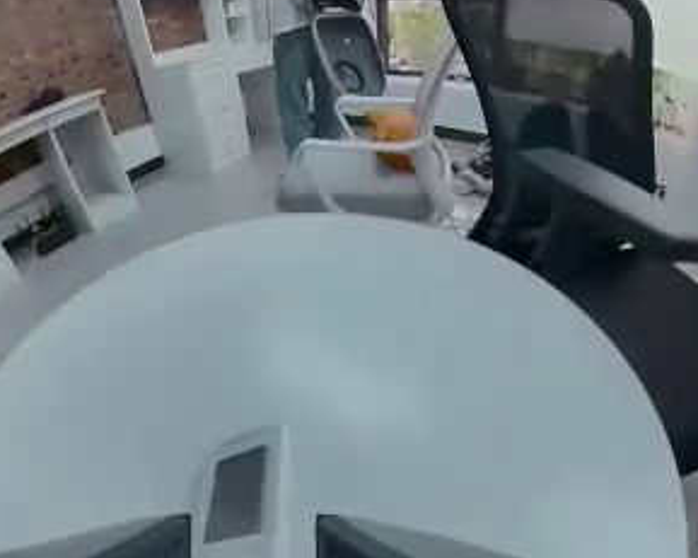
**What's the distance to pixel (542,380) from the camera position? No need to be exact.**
9 inches

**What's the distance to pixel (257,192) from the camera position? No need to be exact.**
84 inches

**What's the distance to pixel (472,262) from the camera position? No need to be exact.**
13 inches

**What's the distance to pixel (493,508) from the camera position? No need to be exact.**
6 inches

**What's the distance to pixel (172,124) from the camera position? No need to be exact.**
92 inches

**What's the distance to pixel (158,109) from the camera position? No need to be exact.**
92 inches

